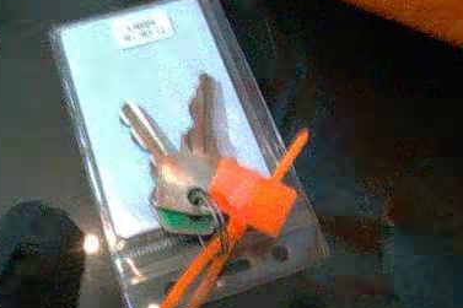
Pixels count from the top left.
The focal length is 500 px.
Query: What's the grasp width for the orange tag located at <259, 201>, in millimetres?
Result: approximately 16 millimetres
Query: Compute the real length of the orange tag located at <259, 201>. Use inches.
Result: approximately 1.0 inches
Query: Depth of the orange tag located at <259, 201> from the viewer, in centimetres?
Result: approximately 14.5 centimetres
